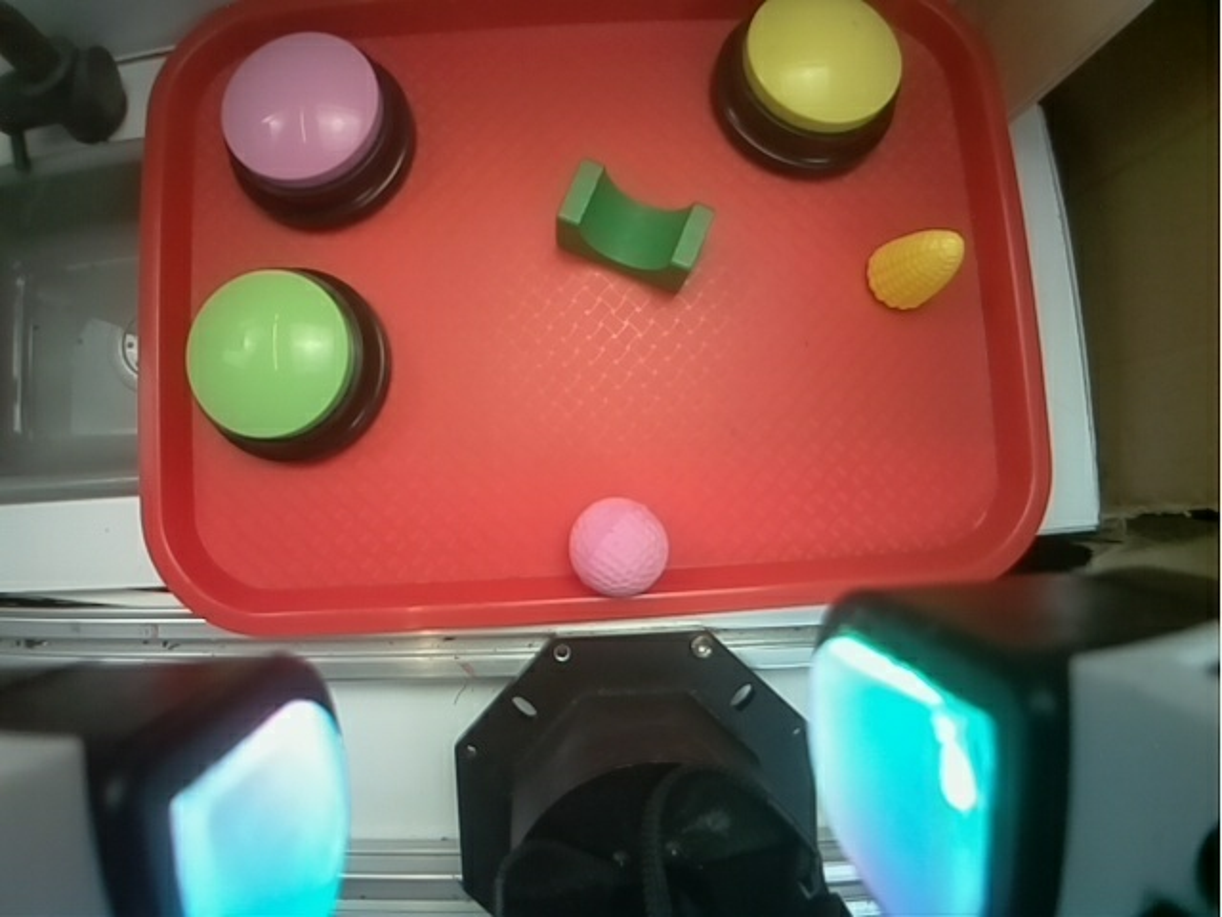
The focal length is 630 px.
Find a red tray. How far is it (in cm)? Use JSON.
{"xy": [573, 430], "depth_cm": 29.3}
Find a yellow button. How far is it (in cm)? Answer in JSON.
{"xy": [821, 67], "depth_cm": 26.8}
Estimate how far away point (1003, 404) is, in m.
0.292
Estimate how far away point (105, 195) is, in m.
0.308
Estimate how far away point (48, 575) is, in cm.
30.0
